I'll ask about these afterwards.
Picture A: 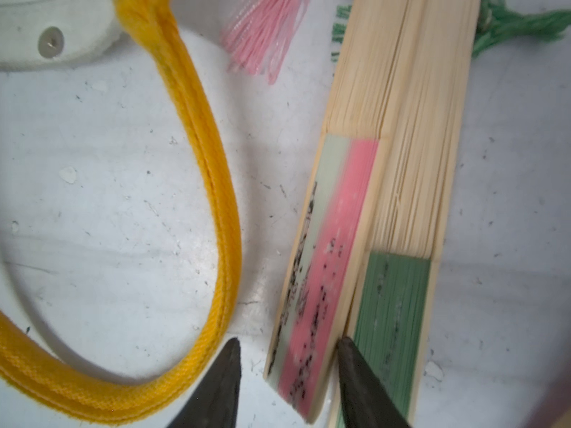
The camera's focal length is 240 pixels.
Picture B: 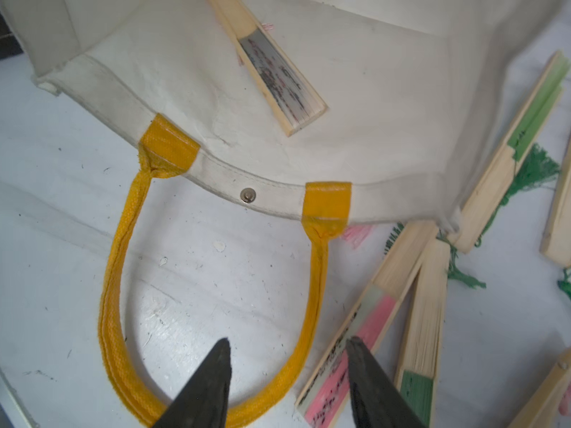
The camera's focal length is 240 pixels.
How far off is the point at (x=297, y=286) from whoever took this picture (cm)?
Its depth is about 20.7 cm.

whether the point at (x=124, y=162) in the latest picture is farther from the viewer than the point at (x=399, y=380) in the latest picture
Yes

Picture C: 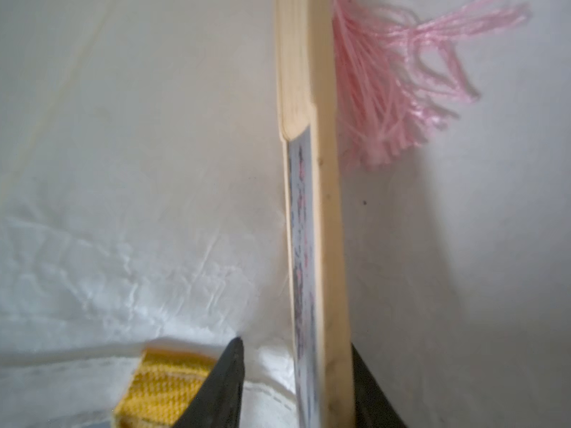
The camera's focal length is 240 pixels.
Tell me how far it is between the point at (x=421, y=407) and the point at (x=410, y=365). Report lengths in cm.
The distance is about 1.6 cm.

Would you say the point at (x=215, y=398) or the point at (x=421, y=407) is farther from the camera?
The point at (x=421, y=407) is the more distant one.

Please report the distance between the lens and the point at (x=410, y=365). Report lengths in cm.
Close to 9.6 cm.

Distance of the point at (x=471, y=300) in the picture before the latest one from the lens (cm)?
The depth is 20.6 cm.

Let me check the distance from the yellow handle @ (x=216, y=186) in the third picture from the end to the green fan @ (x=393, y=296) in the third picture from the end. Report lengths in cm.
Straight line: 8.0 cm.

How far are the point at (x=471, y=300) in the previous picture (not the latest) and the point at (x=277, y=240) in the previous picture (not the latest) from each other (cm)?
approx 17.7 cm

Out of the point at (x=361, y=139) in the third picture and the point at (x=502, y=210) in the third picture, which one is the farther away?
The point at (x=361, y=139) in the third picture sits farther back.

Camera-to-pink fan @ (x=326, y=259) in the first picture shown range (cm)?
The depth is 9.1 cm.

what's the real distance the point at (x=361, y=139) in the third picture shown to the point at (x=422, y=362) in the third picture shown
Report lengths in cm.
Roughly 8.5 cm in a straight line.

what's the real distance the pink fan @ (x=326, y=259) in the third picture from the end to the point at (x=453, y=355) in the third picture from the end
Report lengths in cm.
Straight line: 7.2 cm.

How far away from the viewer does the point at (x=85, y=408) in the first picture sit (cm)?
I'd estimate 12.9 cm.

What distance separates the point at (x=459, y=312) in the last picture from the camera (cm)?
8.3 cm, roughly.

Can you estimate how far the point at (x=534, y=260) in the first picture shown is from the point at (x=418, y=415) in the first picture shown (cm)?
~8.0 cm

